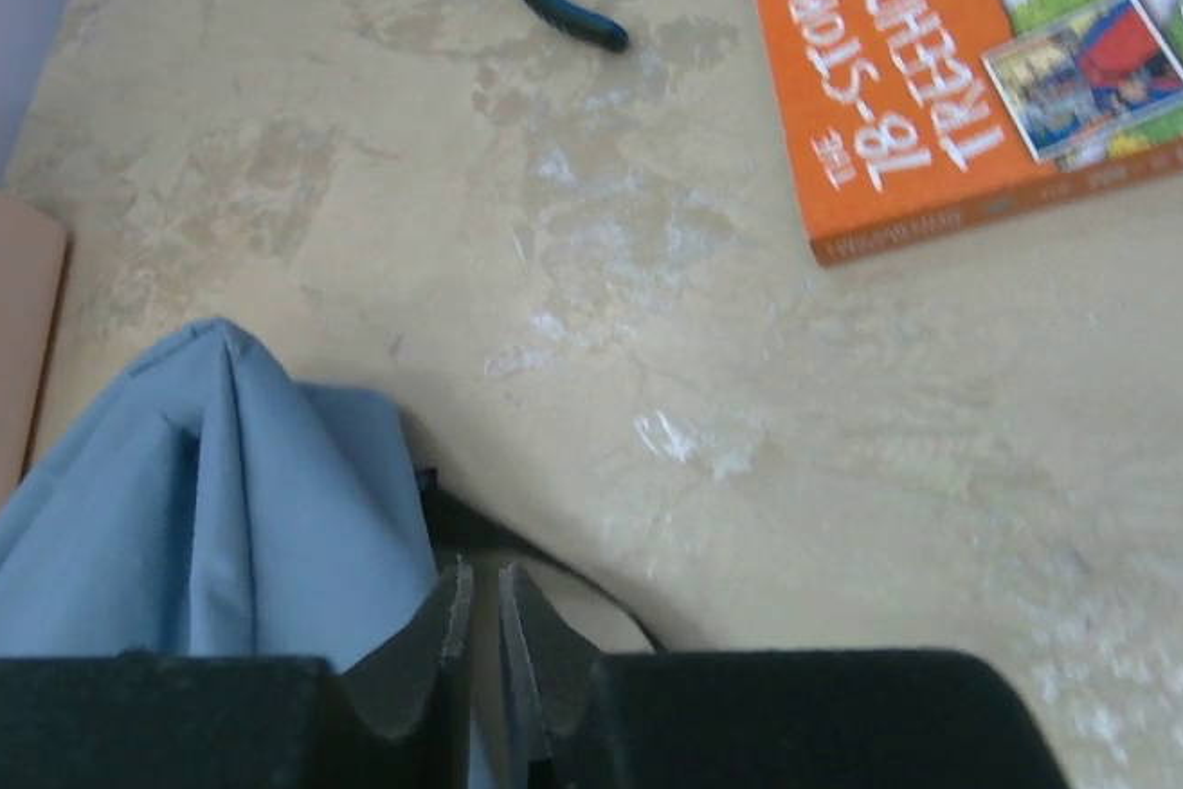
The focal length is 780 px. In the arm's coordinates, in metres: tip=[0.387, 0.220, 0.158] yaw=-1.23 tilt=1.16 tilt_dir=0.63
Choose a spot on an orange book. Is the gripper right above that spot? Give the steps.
Orange book: pixel (1011, 76)
Where the gripper would land: (719, 610)
Gap right in the picture ≈ 0.112 m
Gap up in the picture ≈ 0.145 m
Picture right, in the arm's axes = (cos(yaw), sin(yaw)) = (cos(-1.23), sin(-1.23)) = (0.334, -0.942)
Picture up, in the arm's axes = (-sin(yaw), cos(yaw)) = (0.942, 0.334)
Move = gap right · picture right + gap up · picture up = 0.112 · (0.334, -0.942) + 0.145 · (0.942, 0.334) = (0.174, -0.057) m
Goal = tip + move = (0.387, 0.220) + (0.174, -0.057) = (0.561, 0.163) m
Length of the move = √(0.174² + (-0.057)²) = 0.183 m
Lined up (within 0.02 m)? 0.183 ≥ 0.02, so no
